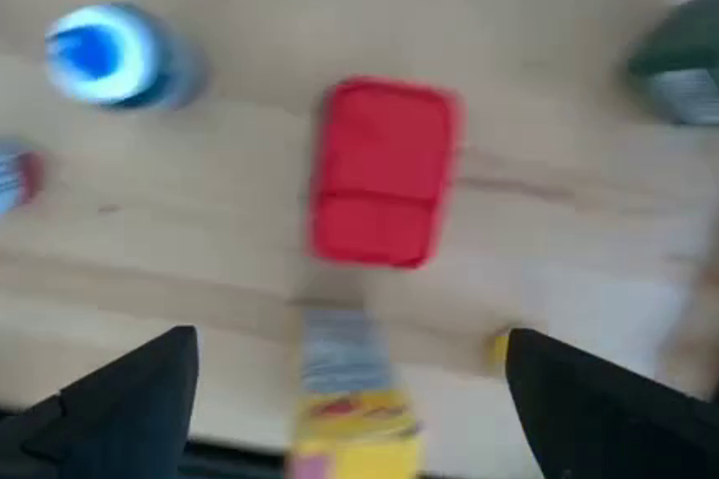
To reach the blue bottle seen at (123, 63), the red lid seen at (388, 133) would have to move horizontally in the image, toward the left.
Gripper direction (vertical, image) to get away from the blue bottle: down.
